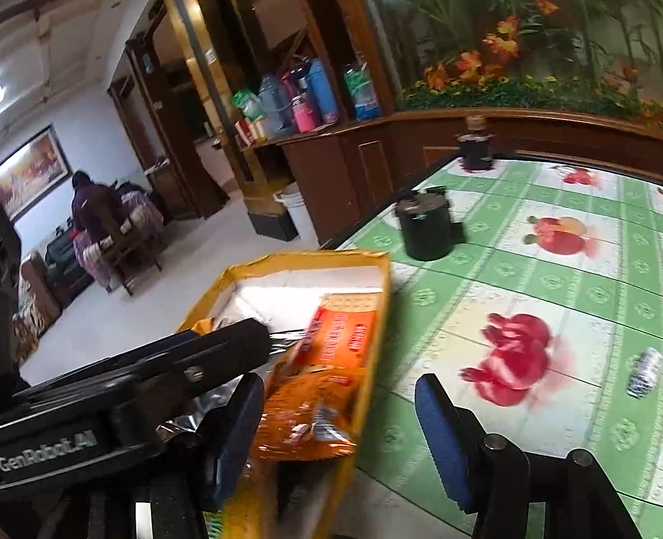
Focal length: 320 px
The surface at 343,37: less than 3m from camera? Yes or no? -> Yes.
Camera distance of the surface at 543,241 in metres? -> Roughly 0.29m.
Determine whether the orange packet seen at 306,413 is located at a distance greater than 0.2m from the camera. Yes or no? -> No.
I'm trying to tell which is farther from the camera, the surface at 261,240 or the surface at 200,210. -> The surface at 200,210.
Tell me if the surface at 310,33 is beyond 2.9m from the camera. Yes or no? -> No.
